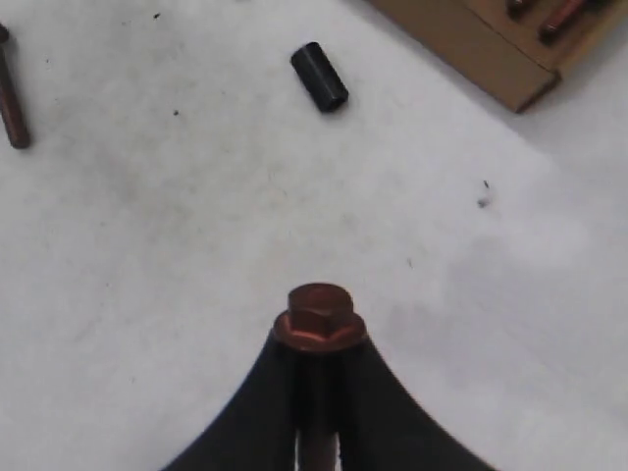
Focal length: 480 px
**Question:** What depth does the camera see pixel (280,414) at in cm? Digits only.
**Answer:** 7.9

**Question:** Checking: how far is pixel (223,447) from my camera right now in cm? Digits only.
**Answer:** 7.0

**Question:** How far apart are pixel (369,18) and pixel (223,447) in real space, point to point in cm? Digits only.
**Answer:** 23.4

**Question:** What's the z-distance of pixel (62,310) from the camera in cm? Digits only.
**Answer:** 25.4

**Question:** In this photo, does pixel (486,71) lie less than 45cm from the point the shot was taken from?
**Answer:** Yes

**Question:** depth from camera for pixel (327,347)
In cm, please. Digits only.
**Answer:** 9.4

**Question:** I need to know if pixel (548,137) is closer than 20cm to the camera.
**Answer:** No

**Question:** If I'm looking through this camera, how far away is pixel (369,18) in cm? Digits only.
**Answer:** 25.5

